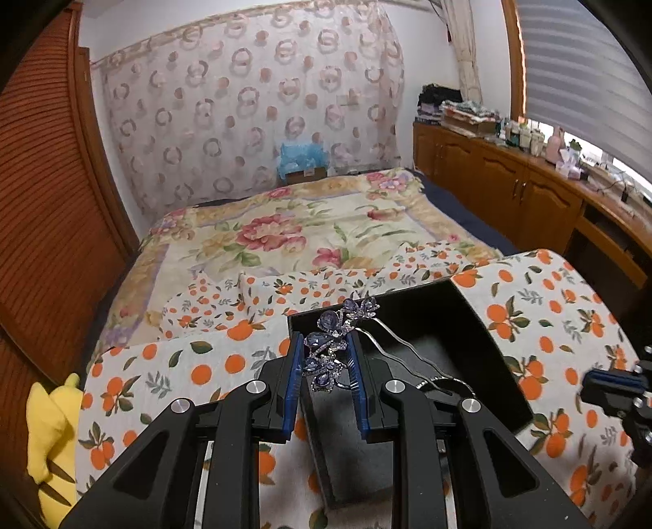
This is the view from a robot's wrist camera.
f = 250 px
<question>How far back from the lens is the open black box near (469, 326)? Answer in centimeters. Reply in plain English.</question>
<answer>Along the camera's viewing axis, the open black box near (469, 326) is 15.9 centimeters out.</answer>
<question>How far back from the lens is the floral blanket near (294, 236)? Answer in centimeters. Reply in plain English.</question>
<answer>Along the camera's viewing axis, the floral blanket near (294, 236) is 89.6 centimeters out.</answer>
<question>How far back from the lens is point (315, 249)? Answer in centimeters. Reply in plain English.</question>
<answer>Along the camera's viewing axis, point (315, 249) is 82.0 centimeters out.</answer>
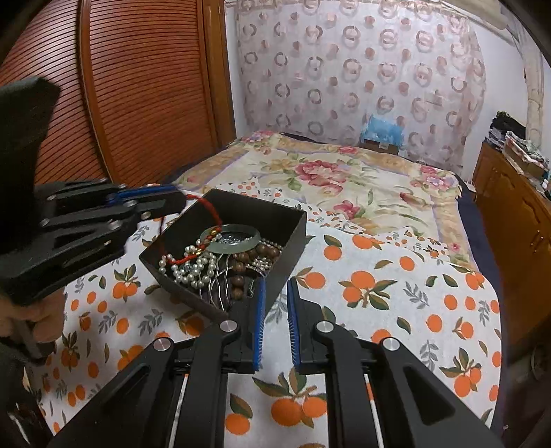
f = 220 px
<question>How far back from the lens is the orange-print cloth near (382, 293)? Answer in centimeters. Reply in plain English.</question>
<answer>Along the camera's viewing axis, the orange-print cloth near (382, 293) is 19.8 centimeters out.</answer>
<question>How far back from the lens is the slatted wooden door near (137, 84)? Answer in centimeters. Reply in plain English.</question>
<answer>Along the camera's viewing axis, the slatted wooden door near (137, 84) is 65.3 centimeters out.</answer>
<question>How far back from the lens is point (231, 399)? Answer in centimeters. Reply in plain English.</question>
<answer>Along the camera's viewing axis, point (231, 399) is 13.2 centimeters out.</answer>
